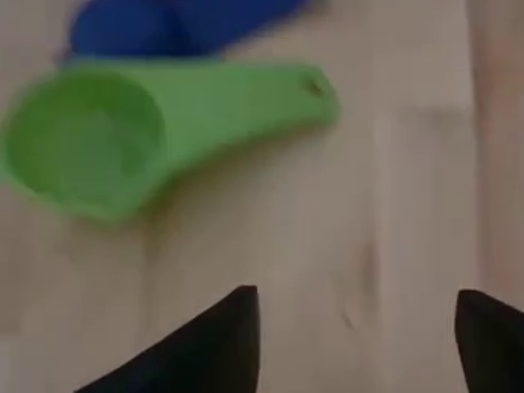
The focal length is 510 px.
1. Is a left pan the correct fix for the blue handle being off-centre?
Yes
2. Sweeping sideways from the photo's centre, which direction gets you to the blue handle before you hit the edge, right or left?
Left
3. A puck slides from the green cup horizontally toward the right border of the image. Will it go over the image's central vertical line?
Yes
